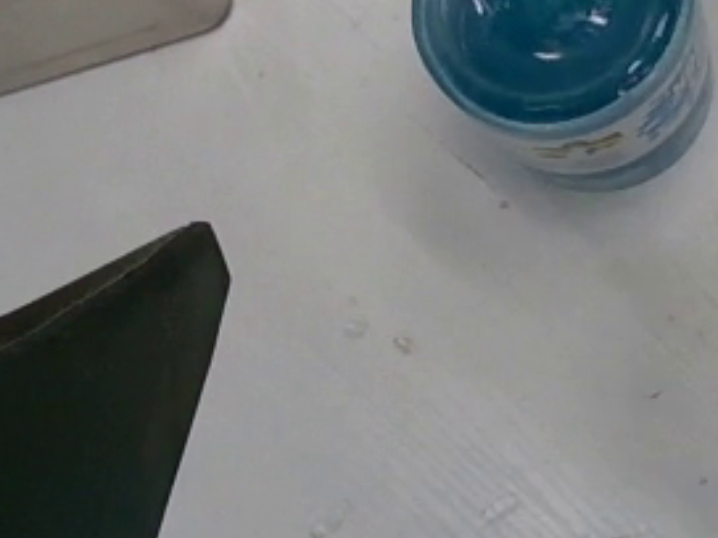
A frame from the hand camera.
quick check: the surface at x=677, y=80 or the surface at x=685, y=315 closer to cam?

The surface at x=677, y=80.

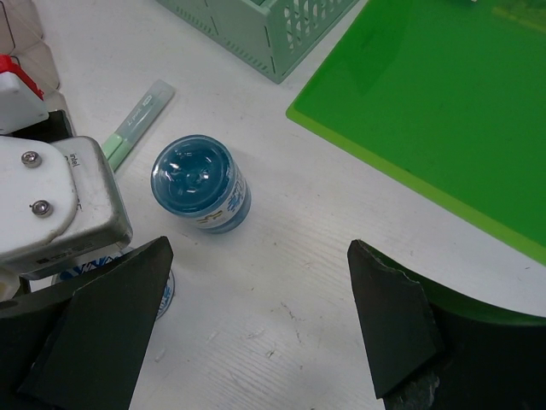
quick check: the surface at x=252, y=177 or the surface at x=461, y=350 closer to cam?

The surface at x=461, y=350.

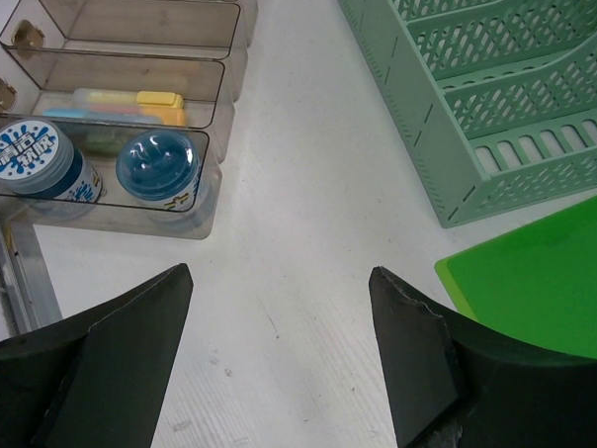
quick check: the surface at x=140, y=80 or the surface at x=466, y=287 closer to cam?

The surface at x=466, y=287.

